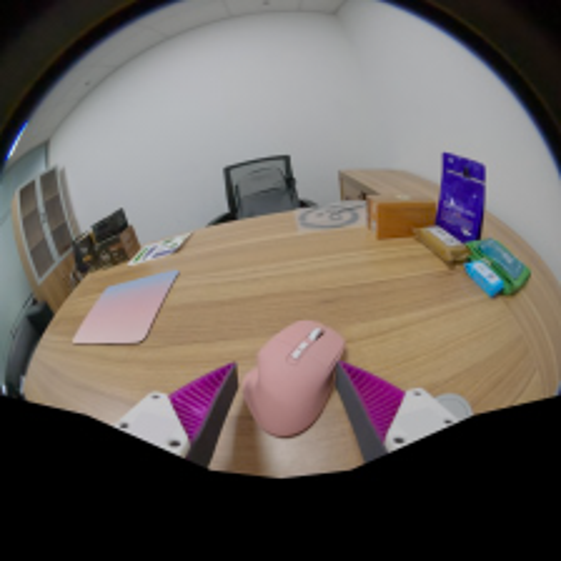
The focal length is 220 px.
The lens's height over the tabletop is 19.5 centimetres.
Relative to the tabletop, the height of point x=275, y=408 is 2.3 centimetres.
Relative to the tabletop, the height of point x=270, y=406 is 2.4 centimetres.
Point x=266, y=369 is 4.2 centimetres above the tabletop.
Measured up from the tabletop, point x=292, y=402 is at 2.6 centimetres.
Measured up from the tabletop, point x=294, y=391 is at 3.1 centimetres.
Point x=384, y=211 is 5.9 centimetres above the tabletop.
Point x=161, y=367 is 0.0 centimetres above the tabletop.
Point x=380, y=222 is 3.7 centimetres above the tabletop.
